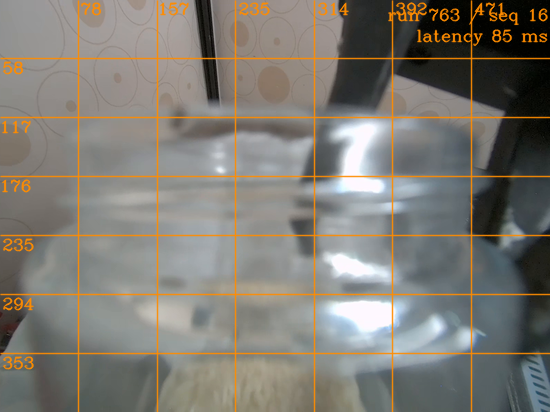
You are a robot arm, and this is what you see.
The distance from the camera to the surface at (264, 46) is 64.9 cm.
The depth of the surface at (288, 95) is 72.8 cm.
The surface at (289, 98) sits 73.5 cm from the camera.
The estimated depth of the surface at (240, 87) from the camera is 75.1 cm.
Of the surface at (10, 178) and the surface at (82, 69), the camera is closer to the surface at (10, 178).
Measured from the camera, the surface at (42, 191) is 37.6 cm away.
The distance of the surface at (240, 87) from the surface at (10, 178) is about 60.8 cm.
